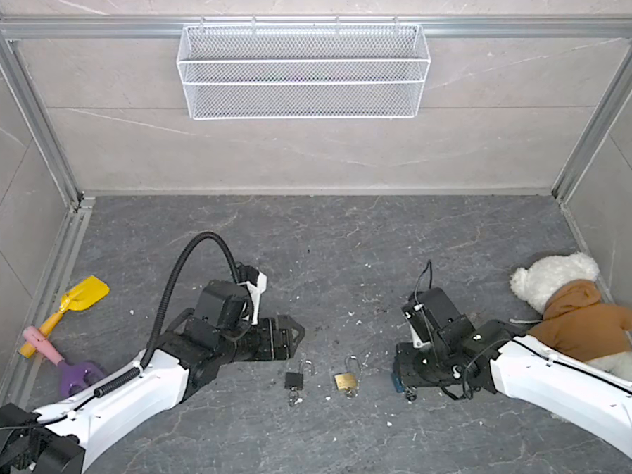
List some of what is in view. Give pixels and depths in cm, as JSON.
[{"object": "yellow toy shovel", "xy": [93, 289], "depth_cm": 105.5}, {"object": "white wire mesh basket", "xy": [222, 79], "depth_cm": 95.6}, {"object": "pink purple toy shovel", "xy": [67, 372], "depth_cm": 94.0}]
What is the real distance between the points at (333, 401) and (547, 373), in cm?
43.5
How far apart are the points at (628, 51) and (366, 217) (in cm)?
60.7
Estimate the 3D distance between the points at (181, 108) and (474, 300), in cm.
68.7
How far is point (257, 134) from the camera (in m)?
1.150
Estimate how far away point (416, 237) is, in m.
1.151
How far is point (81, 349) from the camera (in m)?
0.974
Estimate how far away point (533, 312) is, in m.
1.000
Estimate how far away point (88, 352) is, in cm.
97.1
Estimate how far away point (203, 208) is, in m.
1.208
